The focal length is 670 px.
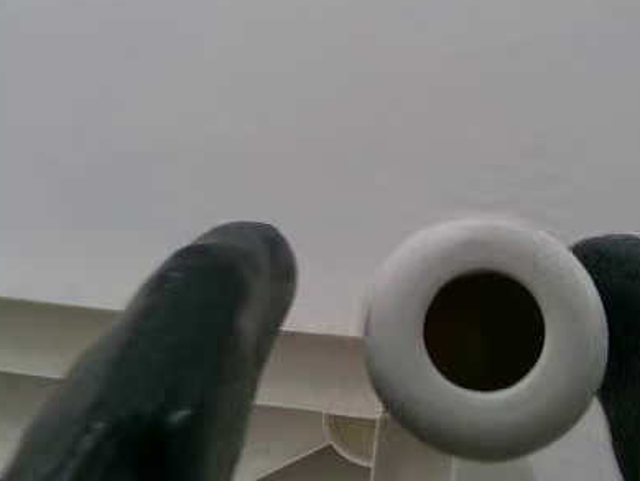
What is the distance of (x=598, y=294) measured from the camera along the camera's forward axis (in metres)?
0.08

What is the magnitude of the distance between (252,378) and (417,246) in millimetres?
25

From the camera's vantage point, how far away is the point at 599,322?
0.250ft

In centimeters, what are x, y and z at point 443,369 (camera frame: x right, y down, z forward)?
(1.5, 1.5, 8.1)

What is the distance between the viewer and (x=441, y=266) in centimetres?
8.1

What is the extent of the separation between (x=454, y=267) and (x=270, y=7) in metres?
0.41

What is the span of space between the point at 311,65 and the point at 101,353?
401 mm

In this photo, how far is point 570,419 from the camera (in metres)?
0.08

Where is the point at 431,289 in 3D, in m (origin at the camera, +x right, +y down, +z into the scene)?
(0.013, 0.006, 0.081)

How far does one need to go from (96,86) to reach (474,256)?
0.45 m

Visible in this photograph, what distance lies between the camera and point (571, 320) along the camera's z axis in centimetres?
7.6

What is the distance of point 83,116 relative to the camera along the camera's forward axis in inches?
18.77

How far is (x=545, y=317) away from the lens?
3.01 inches

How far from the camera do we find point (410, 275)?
3.22 inches

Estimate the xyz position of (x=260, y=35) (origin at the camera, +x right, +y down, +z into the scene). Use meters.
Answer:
(-0.041, -0.140, 0.452)

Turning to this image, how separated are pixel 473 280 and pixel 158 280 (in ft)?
0.12

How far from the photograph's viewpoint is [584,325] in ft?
0.25
